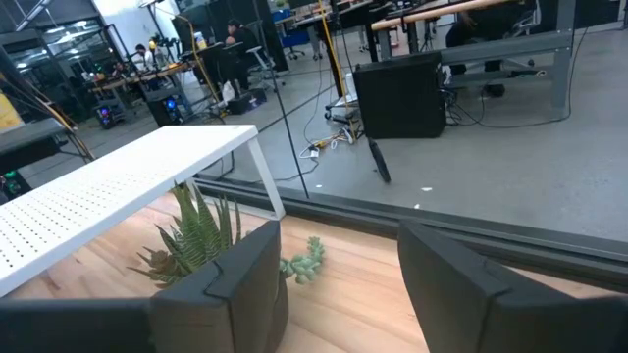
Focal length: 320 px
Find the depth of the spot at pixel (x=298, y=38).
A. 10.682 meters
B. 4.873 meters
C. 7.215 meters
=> C
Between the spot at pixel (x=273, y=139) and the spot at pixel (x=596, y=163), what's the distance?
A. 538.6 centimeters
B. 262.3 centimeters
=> B
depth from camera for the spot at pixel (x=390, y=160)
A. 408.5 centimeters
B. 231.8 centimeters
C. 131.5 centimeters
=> B
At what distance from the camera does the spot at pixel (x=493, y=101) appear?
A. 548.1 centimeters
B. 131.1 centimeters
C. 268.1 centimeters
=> C
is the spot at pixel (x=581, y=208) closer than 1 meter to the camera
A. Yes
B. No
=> B
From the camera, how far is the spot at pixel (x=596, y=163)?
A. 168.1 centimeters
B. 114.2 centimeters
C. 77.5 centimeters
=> A
